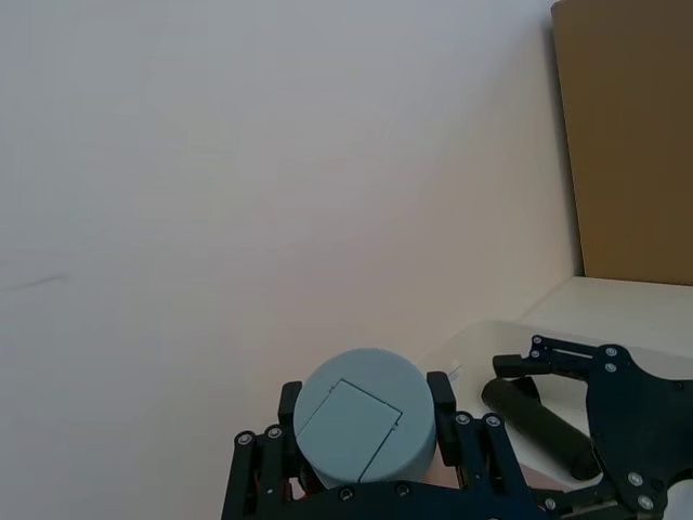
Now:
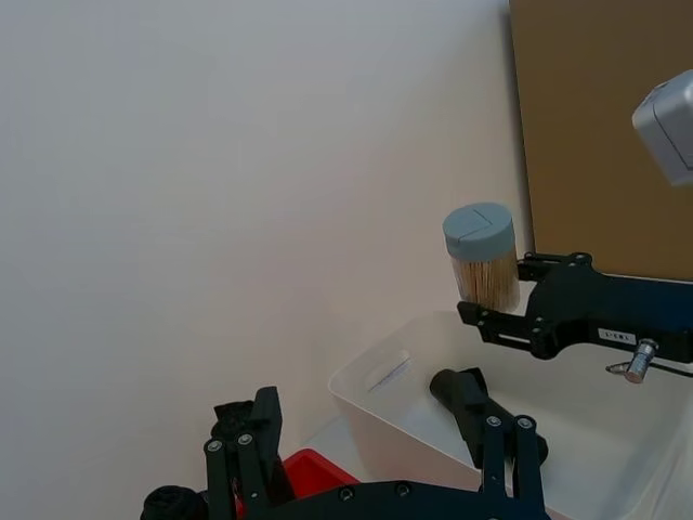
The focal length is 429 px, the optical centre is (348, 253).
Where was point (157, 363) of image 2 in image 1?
[227, 367]
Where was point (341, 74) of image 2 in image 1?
[392, 95]
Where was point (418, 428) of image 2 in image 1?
hidden
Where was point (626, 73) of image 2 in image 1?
[676, 82]
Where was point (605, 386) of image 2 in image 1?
hidden
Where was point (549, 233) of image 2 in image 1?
[597, 243]
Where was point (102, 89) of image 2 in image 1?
[183, 118]
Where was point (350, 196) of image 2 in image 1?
[400, 210]
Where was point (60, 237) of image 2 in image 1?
[147, 251]
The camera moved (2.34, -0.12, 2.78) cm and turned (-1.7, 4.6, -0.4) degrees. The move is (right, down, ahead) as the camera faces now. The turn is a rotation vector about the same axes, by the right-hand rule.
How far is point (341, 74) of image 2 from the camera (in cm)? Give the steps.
Match in image 1: (392, 95)
Lens distortion: small
Corrected for the turn = (392, 95) rotated by (1.7, -4.6, 0.4) degrees = (359, 81)
Parallax in x = 359 - 341 = 18 px
Pixels from centre = 359 - 348 = 11 px
Depth = (focal length * move right - pixels from centre * move ahead) / parallax = (429 * 2.34 - 11 * 2.78) / 18 = (1003.86 - 30.58) / 18 = 973.28 / 18 = 54.1 cm
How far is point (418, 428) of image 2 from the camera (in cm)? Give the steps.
Match in image 1: hidden, so can't triangulate
Depth: about 52.4 cm
